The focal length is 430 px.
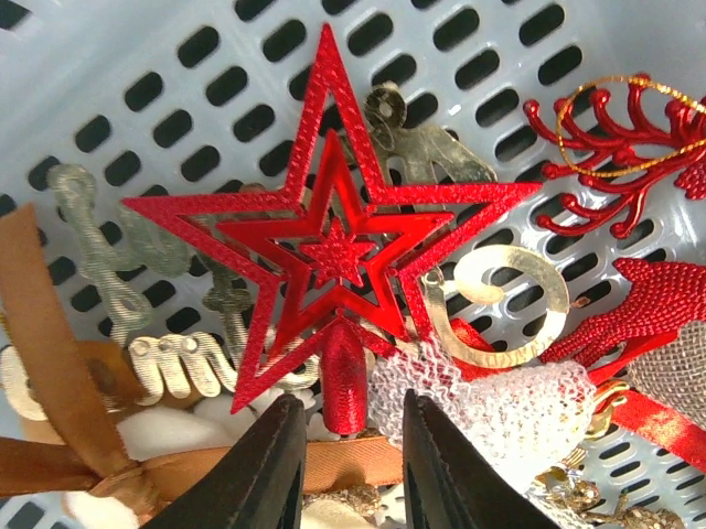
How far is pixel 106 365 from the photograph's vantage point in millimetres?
107

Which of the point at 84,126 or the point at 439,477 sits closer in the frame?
the point at 439,477

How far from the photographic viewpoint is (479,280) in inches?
4.31

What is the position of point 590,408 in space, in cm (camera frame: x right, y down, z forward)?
(5.8, 3.5, 10.6)

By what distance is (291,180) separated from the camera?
3.71 inches

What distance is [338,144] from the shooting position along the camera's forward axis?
0.307 ft

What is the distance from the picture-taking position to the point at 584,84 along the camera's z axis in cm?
9.5

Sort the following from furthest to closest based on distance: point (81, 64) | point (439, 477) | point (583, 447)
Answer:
point (583, 447)
point (81, 64)
point (439, 477)

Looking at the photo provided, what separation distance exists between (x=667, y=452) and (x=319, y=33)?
16.2 cm

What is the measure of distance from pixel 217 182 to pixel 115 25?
3.6cm

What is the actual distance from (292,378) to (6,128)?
8.7 centimetres

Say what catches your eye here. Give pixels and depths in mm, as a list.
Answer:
- brown ribbon [66,419]: 98 mm
- red star topper [331,248]: 99 mm

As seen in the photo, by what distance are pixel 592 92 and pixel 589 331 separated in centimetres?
5.7

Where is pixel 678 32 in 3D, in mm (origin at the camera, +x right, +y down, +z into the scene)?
(64, -46, 85)

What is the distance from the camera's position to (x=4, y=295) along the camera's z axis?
0.317 ft

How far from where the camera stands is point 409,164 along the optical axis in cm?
9.8

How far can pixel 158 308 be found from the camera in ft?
0.370

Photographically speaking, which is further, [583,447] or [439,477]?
[583,447]
